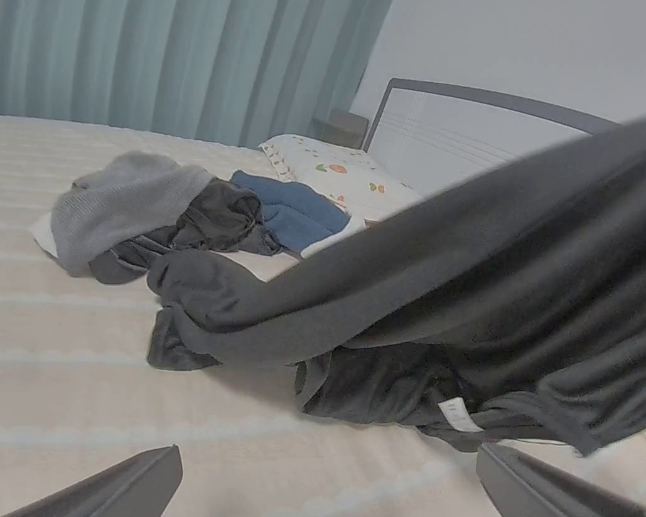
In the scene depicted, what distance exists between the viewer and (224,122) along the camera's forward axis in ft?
4.705

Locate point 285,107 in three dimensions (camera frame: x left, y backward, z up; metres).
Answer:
(0.184, -1.566, 0.757)

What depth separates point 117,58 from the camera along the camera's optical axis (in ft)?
3.633

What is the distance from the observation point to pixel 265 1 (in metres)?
1.215

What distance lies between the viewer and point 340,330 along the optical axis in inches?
6.84

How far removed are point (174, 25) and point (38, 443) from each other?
1.525 meters

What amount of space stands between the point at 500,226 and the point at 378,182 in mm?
750

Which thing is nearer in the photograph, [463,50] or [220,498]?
[220,498]

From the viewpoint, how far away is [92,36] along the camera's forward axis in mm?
1018

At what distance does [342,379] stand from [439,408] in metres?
0.079

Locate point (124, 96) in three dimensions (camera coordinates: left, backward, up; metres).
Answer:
(0.835, -1.196, 0.704)

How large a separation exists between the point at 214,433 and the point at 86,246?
23.8 centimetres

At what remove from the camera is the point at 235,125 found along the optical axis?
1.459m

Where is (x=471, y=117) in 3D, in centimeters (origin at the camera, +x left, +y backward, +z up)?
(-43.1, -87.5, 42.2)

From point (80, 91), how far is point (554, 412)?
1.687 meters

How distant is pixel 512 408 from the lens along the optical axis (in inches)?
6.42

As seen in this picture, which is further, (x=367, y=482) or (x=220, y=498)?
(x=367, y=482)

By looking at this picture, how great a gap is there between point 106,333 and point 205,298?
4.40 inches

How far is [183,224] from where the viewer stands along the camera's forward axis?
1.360 ft

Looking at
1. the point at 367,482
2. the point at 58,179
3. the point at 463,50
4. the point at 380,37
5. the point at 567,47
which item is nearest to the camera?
the point at 367,482

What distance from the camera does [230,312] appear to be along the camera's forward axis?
0.221 metres

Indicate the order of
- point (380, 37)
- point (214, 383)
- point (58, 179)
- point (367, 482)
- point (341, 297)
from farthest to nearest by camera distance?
point (380, 37) > point (58, 179) > point (214, 383) > point (367, 482) > point (341, 297)

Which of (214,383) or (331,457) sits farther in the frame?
(214,383)
